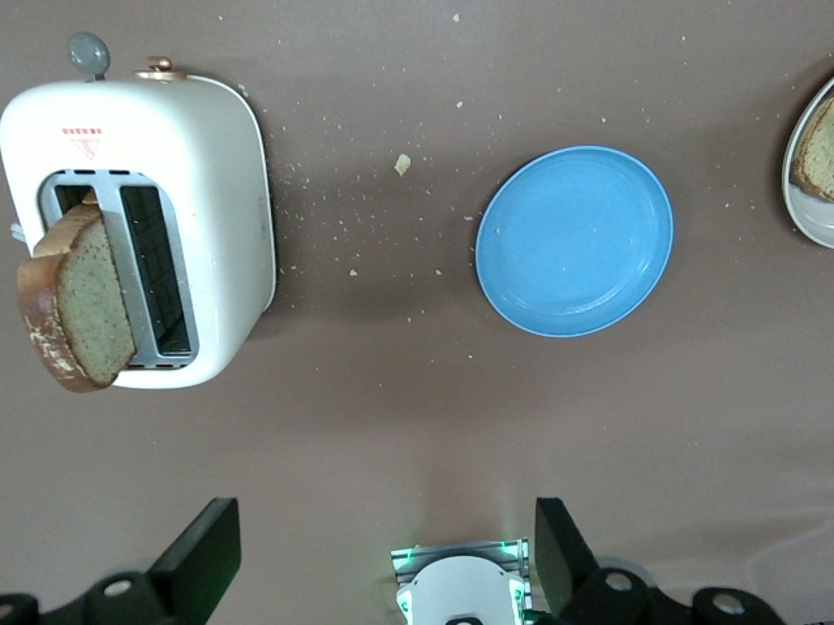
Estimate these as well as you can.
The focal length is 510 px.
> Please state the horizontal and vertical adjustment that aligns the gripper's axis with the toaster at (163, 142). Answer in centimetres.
15.4 centimetres to the left, 15.9 centimetres up.
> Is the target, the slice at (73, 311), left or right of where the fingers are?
Left.
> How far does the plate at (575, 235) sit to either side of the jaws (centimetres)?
16.7 centimetres to the right.
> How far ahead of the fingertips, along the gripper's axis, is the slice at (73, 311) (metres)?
0.144 metres.
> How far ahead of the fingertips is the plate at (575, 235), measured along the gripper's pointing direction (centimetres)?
36.2 centimetres.
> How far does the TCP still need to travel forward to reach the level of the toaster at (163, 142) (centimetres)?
16.8 centimetres.
